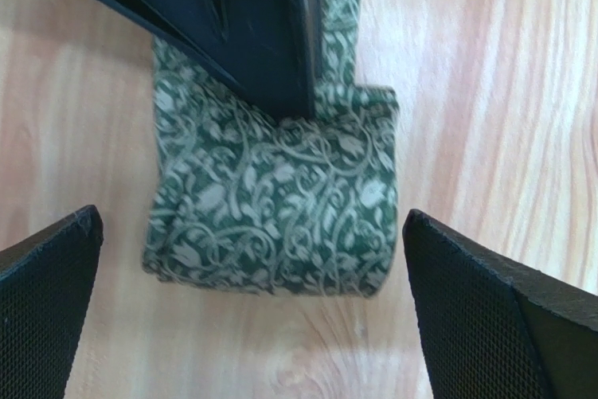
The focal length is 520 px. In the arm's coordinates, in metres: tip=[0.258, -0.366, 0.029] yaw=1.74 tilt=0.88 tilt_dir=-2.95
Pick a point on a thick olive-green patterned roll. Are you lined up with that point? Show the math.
Thick olive-green patterned roll: at (273, 212)
Spot straight below the gripper: (251, 224)
Gap right in the image ≈ 0.007 m
Gap up in the image ≈ 0.004 m
Image right, in the arm's axes = (cos(yaw), sin(yaw)) = (cos(1.74), sin(1.74)) = (-0.168, 0.986)
Image up, in the arm's axes = (-sin(yaw), cos(yaw)) = (-0.986, -0.168)
Move = gap right × image right + gap up × image up = 0.007 × (-0.168, 0.986) + 0.004 × (-0.986, -0.168) = (-0.005, 0.006) m
New position = tip + move = (0.258, -0.366) + (-0.005, 0.006) = (0.253, -0.360) m
Length of the move = √((-0.005)² + 0.006²) = 0.008 m
Lined up (within 0.02 m)? 0.008 < 0.02, so yes
